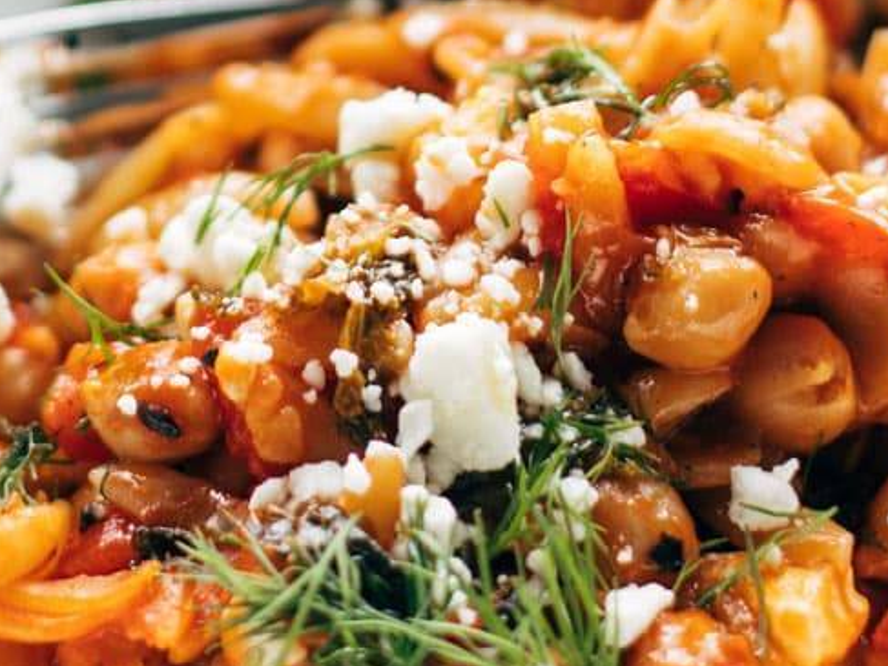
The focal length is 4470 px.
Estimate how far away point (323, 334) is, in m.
0.409
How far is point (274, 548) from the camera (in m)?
0.402
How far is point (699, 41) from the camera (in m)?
0.432
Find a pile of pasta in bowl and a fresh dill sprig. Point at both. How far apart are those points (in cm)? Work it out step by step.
Pile of pasta in bowl: pixel (542, 385), depth ≈ 40.5 cm
Fresh dill sprig: pixel (438, 632), depth ≈ 39.2 cm
Gap in the image plane ≈ 2.3 cm
Depth gap = 40.5 − 39.2 = 1.3 cm
Distance = √(gap in the image plane² + depth gap²) = √(2.3² + 1.3²) = 2.6 cm
